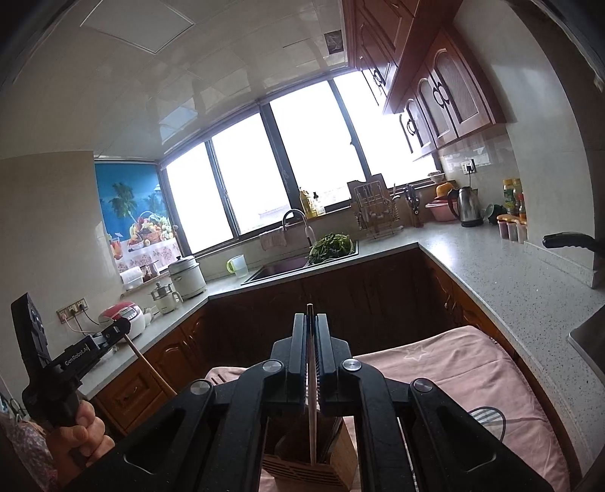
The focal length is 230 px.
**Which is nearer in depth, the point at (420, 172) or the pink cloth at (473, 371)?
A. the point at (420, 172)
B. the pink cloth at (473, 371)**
B. the pink cloth at (473, 371)

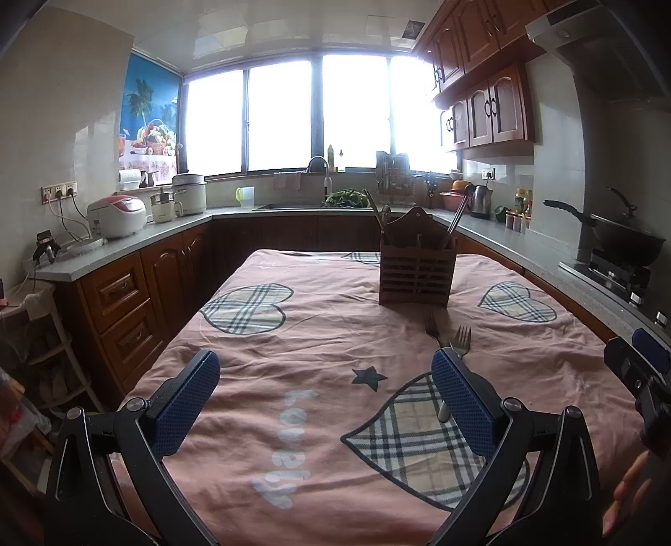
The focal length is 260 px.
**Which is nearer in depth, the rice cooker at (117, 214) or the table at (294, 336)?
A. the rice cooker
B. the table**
B. the table

